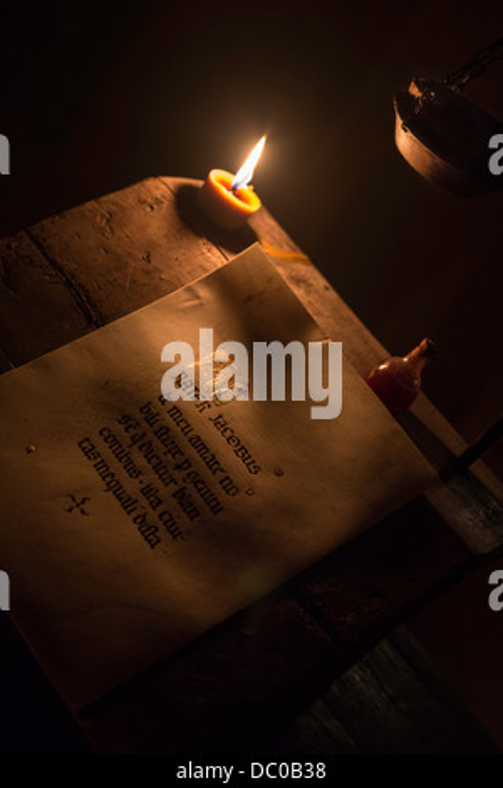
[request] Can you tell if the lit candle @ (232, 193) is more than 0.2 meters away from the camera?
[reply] Yes
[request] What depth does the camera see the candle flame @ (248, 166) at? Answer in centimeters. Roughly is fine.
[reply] About 41 centimeters
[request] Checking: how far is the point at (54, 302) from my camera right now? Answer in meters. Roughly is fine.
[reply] About 0.35 meters
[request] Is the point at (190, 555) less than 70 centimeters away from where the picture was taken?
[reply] Yes
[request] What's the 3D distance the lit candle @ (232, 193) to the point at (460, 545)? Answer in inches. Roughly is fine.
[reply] About 10 inches
